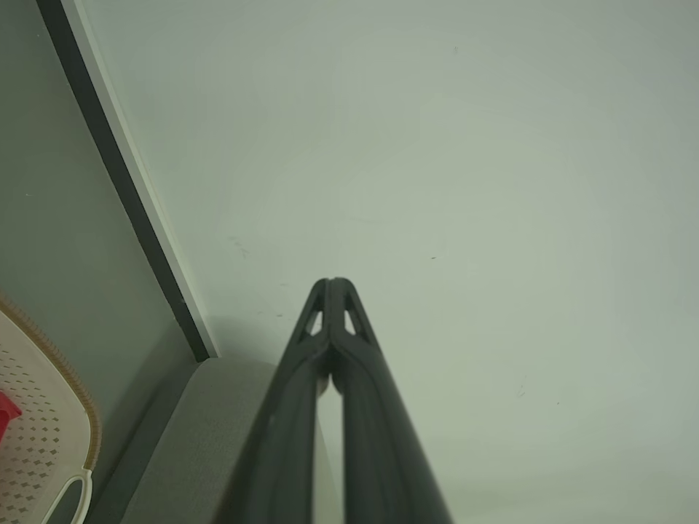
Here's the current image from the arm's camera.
Query: What's the range from the camera to pixel (563, 255) in m? Return JSON.
Result: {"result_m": 0.611}
Query: Tell me the distance between the camera and pixel (693, 173). (Unit: m) Return JSON.
Result: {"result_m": 0.526}
Query: From the viewpoint of this shot, is pixel (254, 156) under 1 metre away? Return JSON.
Result: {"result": true}
Query: What's the range from the camera to pixel (443, 218) in m? Return JSON.
Result: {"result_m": 0.604}
Query: What's the camera's distance to pixel (228, 344) in m? Return JSON.
Result: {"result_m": 0.823}
Query: What is the distance between the camera and pixel (463, 96) in m? Return JSON.
Result: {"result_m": 0.545}
